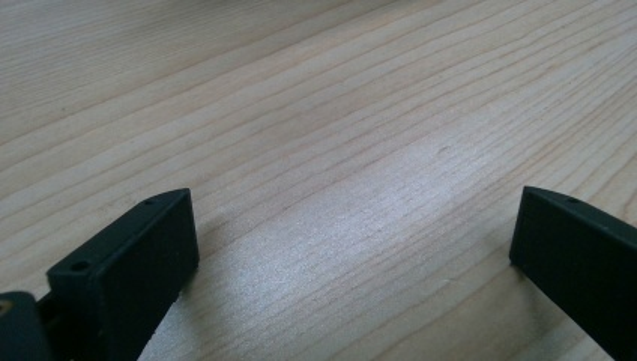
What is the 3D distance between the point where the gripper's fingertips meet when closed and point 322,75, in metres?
0.046

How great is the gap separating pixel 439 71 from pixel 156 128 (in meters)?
0.099

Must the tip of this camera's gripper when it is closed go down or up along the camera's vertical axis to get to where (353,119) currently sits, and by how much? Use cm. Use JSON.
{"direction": "up", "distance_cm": 2.8}

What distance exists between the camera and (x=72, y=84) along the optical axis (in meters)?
0.116

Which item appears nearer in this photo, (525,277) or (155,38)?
(525,277)

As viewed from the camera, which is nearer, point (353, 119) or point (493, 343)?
point (493, 343)

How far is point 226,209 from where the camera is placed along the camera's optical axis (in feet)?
0.306

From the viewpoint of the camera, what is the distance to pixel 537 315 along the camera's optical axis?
7.5cm

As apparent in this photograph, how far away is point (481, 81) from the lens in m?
0.114

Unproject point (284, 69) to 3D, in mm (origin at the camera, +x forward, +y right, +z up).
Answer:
(118, -12, 40)

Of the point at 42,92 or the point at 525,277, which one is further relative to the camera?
the point at 42,92

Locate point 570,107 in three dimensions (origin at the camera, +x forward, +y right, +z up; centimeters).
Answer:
(10.8, 8.4, 2.5)

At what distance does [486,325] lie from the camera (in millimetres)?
79

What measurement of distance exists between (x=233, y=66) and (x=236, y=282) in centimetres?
7.7

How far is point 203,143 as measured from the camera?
0.339ft

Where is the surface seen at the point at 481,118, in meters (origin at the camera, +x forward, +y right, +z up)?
(0.107, 0.053, 0.021)

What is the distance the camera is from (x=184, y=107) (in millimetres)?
110

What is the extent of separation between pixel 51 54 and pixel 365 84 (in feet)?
0.399

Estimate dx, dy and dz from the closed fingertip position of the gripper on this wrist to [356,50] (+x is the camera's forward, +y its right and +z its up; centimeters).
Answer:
(0.8, 0.5, 5.6)

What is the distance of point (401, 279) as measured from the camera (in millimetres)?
84

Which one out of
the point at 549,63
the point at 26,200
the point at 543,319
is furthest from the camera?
the point at 549,63

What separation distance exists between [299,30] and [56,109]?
9.1 centimetres

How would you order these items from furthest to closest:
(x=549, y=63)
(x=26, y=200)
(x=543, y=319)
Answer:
(x=549, y=63) → (x=26, y=200) → (x=543, y=319)

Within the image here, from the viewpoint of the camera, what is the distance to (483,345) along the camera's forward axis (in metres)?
0.077

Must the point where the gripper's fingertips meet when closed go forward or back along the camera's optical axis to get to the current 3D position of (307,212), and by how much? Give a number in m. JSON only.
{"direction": "back", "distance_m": 0.021}

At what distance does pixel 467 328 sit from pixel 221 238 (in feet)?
0.219
